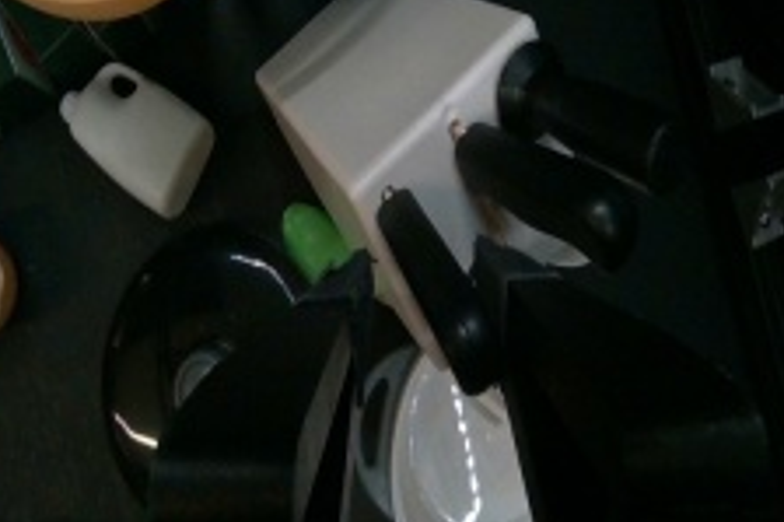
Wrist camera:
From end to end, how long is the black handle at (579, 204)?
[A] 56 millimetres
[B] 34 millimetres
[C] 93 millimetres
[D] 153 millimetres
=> [A] 56 millimetres
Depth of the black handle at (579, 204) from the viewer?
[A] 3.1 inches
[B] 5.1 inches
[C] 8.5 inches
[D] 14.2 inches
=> [B] 5.1 inches
